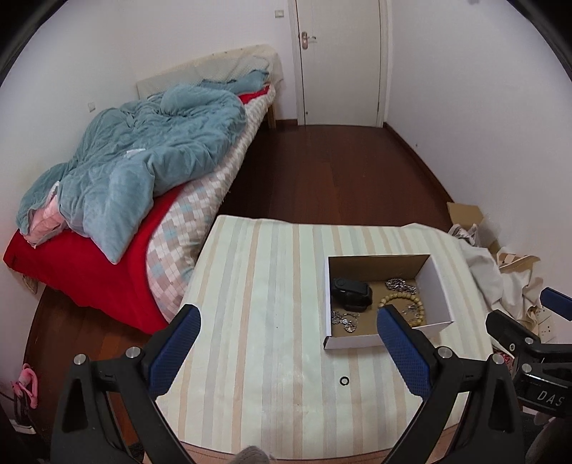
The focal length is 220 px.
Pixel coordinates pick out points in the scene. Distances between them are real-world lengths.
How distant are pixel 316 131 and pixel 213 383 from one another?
86.99 inches

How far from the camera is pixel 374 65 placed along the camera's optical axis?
151.6cm

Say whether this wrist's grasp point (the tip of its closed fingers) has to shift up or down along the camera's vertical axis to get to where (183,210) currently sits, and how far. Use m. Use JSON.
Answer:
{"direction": "up", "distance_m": 0.113}

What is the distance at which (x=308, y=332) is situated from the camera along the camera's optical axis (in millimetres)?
312

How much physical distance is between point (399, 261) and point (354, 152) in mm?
1567

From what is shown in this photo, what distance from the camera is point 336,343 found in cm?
26.0

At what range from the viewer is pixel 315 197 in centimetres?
124.9

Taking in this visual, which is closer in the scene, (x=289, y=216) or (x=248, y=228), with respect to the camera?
(x=248, y=228)

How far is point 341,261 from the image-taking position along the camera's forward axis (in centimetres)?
32.0

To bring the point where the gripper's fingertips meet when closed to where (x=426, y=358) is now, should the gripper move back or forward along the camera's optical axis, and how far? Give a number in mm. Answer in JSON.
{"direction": "back", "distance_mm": 70}

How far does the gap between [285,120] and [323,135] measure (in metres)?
0.498

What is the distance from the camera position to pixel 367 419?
0.693 ft

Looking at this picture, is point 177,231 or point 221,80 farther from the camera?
point 221,80

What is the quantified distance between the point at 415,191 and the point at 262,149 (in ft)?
4.173

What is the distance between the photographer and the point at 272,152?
1.697 metres

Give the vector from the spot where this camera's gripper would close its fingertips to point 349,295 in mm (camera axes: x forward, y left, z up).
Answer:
(174, -91, -43)

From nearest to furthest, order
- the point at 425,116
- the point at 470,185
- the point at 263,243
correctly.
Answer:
the point at 263,243
the point at 470,185
the point at 425,116

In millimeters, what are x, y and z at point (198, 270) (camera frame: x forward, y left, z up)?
(402, 174, -55)

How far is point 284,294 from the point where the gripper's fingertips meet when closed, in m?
0.234

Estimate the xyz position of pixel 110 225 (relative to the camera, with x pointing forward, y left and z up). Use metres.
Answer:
(0.344, 0.365, 0.035)

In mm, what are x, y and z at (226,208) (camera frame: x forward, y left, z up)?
(1234, 352, 196)

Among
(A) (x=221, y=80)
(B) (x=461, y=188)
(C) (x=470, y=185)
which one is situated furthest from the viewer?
(A) (x=221, y=80)

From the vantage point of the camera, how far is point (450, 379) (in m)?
0.047

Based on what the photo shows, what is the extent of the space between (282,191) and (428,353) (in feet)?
4.254

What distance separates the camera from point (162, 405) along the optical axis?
0.227m

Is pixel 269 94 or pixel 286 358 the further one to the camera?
pixel 269 94

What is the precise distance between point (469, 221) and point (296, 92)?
1.950 meters
